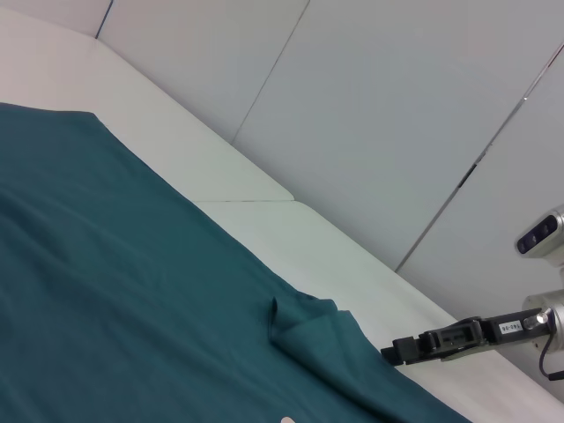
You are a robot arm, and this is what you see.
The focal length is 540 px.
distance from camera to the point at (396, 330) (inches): 25.2
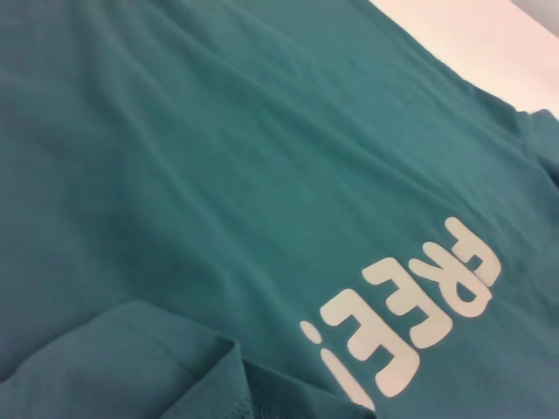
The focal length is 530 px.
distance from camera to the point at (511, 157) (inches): 17.4
